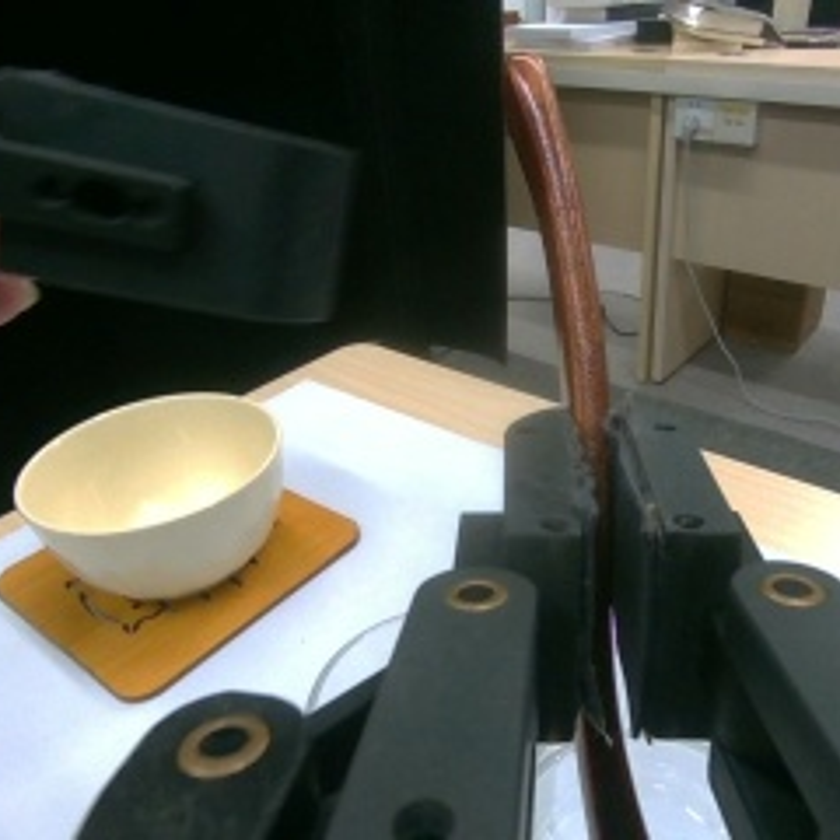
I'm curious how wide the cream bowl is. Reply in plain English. Maybe 119 millimeters.
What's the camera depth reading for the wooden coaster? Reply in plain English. Somewhere near 352 millimeters.
